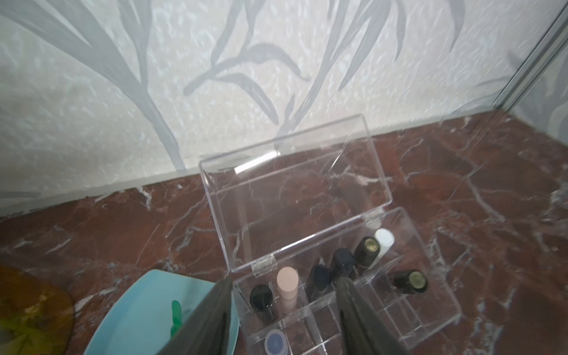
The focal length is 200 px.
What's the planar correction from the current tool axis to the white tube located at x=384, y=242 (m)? Right: 0.107 m; down: 0.065 m
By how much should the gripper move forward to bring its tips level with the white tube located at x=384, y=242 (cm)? About 9.6 cm
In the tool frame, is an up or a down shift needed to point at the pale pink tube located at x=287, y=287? Down
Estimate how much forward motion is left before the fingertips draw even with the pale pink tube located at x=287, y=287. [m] About 0.046 m
